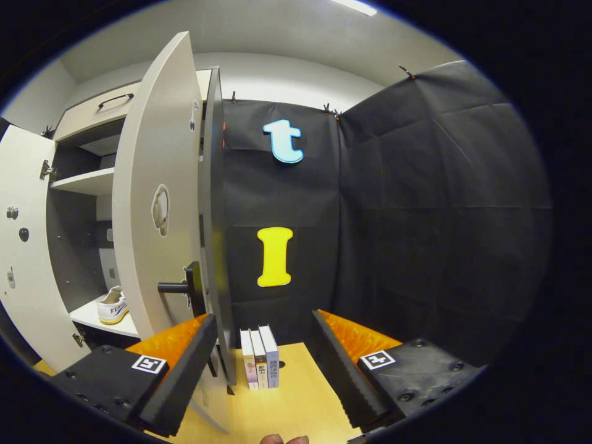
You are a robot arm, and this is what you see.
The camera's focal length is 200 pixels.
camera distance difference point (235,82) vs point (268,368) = 431 millimeters
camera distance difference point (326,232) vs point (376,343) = 889 millimeters
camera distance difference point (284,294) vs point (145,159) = 803 millimeters
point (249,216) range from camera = 856 millimeters
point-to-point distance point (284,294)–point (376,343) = 896 millimeters
